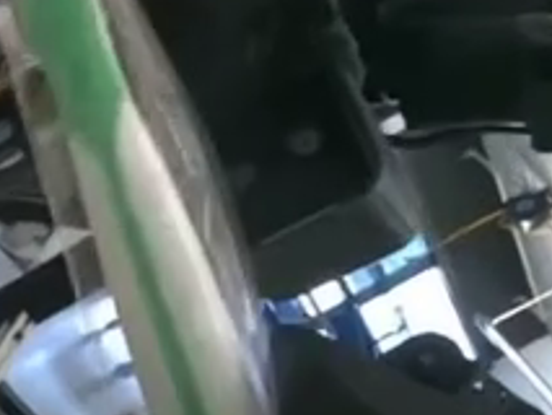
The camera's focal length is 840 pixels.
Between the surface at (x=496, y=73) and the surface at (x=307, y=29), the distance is 3.3 inches.
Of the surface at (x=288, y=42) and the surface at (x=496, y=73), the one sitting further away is the surface at (x=496, y=73).
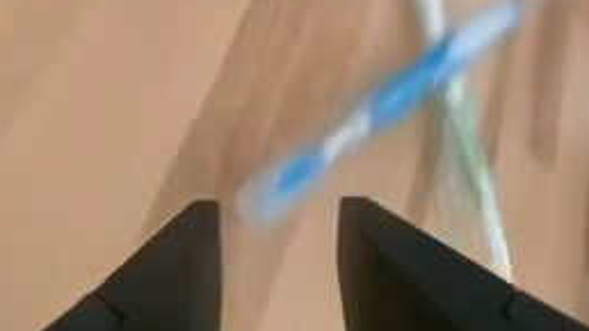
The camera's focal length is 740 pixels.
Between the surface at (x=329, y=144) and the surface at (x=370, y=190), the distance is 1.2 inches.
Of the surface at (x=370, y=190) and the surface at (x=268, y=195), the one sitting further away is the surface at (x=370, y=190).
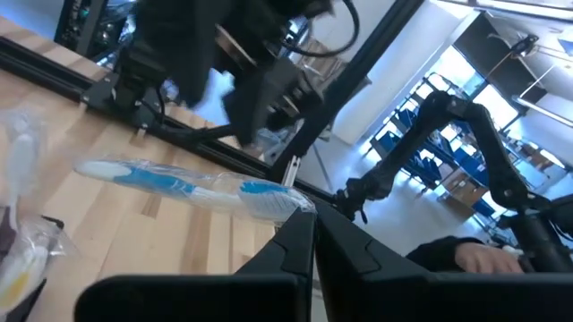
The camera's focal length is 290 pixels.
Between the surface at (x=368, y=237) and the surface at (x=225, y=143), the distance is 25.9 inches.
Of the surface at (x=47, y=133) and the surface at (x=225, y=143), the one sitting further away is the surface at (x=225, y=143).
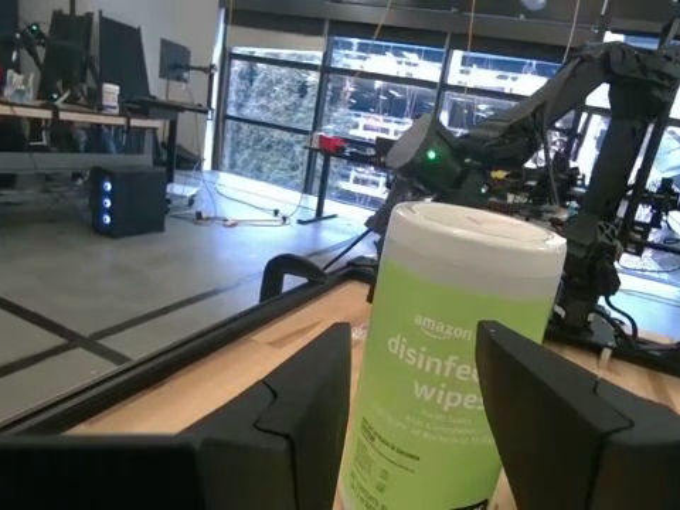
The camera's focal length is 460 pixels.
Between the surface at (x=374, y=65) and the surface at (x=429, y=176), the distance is 190.9 inches.
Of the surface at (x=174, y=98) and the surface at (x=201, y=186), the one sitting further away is the surface at (x=201, y=186).
